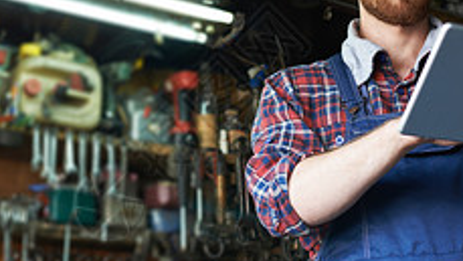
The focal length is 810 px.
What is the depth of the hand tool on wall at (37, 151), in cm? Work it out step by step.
Edge pixels: (37, 125), (36, 171)
Actual span parallel to the image plane ≈ 19.3 cm
Apparent span = √((37 - 36)² + (171 - 125)²) = 46 px
Depth = focal length × actual span / apparent span = 810 × 19.3 / 46 = 339.8 cm
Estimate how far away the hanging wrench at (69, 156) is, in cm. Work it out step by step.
Edge pixels: (70, 130), (70, 176)
Actual span parallel to the image plane ≈ 19.6 cm
Apparent span = 176 - 130 = 46 px
Depth = focal length × actual span / apparent span = 810 × 19.6 / 46 = 345.1 cm
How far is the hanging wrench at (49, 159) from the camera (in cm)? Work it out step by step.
Edge pixels: (50, 129), (50, 183)
Actual span parallel to the image plane ≈ 22.8 cm
Apparent span = 183 - 129 = 54 px
Depth = focal length × actual span / apparent span = 810 × 22.8 / 54 = 342.0 cm
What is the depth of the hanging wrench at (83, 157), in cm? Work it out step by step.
Edge pixels: (82, 132), (83, 188)
Actual span parallel to the image plane ≈ 23.6 cm
Apparent span = √((83 - 82)² + (188 - 132)²) = 56 px
Depth = focal length × actual span / apparent span = 810 × 23.6 / 56 = 341.4 cm
